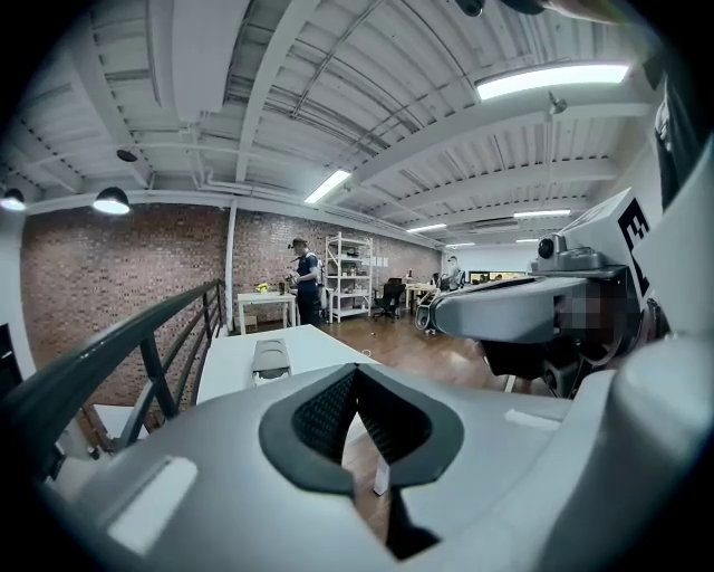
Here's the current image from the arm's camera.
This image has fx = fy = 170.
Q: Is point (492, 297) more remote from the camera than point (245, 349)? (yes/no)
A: No.
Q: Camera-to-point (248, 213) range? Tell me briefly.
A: The camera is 2.93 metres from point (248, 213).
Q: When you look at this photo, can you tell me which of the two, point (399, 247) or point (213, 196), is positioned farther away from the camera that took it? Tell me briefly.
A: Point (399, 247) is farther.
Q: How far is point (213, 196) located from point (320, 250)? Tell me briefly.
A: It comes to 2.54 metres.
